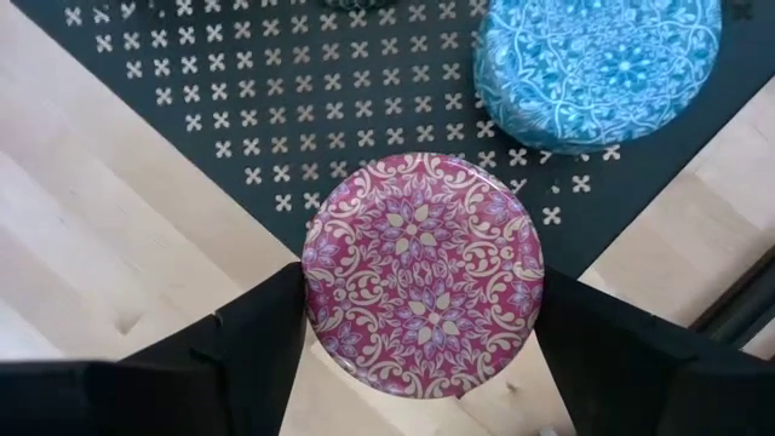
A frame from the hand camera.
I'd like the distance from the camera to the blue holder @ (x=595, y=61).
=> approx. 10.7 centimeters
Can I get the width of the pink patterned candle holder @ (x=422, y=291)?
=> approx. 6.0 centimeters
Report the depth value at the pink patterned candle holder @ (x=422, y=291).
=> approx. 9.8 centimeters
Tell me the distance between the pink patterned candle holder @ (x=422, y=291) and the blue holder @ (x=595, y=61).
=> approx. 7.8 centimeters
